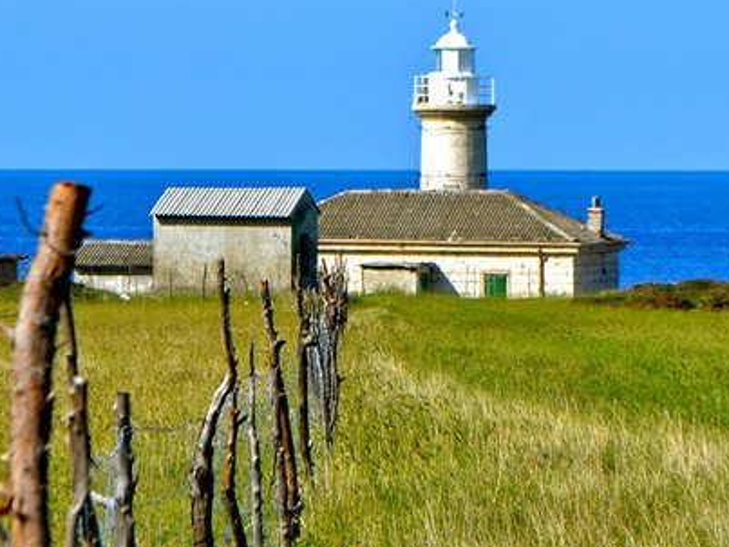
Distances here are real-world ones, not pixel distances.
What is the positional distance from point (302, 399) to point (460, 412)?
308 inches

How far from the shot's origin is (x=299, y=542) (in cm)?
2052

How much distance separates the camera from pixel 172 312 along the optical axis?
80.0m

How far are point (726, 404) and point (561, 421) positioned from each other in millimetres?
8056

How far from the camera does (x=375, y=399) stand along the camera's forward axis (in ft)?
118

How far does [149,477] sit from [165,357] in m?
28.3

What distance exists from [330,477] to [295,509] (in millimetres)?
4392

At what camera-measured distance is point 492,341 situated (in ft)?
203

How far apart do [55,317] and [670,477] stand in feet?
63.6

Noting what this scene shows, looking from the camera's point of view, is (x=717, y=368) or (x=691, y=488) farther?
(x=717, y=368)

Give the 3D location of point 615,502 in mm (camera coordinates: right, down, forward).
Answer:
(1552, 1412, 22128)

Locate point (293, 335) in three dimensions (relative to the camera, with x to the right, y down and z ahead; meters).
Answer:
(-1.22, 1.08, 62.17)

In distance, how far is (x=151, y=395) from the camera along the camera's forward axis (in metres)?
39.8

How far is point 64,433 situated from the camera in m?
32.1

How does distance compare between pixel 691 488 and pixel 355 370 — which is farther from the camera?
pixel 355 370

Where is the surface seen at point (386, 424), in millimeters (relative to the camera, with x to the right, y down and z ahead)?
(186, 1291, 30676)

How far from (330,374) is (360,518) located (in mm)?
8879

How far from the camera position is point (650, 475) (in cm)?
2444

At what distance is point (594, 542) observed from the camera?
19.6 m

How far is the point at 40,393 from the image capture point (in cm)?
515

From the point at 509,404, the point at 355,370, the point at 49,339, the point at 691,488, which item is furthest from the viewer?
the point at 355,370

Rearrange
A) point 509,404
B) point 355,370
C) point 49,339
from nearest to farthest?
1. point 49,339
2. point 509,404
3. point 355,370

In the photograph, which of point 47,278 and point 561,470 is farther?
point 561,470
